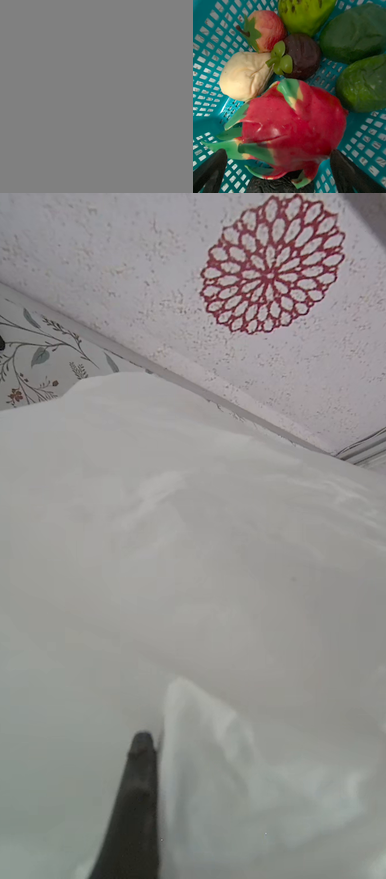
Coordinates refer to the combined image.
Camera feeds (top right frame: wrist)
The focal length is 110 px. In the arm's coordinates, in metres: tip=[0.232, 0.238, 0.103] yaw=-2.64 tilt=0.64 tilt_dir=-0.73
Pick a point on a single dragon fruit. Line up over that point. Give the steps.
Single dragon fruit: pixel (292, 123)
Where the gripper would land: (279, 156)
Error right in the image ≈ 0.013 m
Error up in the image ≈ 0.027 m
Image right, in the arm's axes = (cos(yaw), sin(yaw)) = (cos(-2.64), sin(-2.64)) = (-0.877, -0.481)
Image up, in the arm's axes = (-sin(yaw), cos(yaw)) = (0.481, -0.877)
Move = error right · image right + error up · image up = 0.013 · (-0.877, -0.481) + 0.027 · (0.481, -0.877) = (0.002, -0.030) m
Target = tip + move = (0.232, 0.238) + (0.002, -0.030) = (0.234, 0.208) m
Length of the move = √(0.002² + (-0.030)²) = 0.030 m
Lined up before moving (within 0.02 m)? 0.030 ≥ 0.02, so no
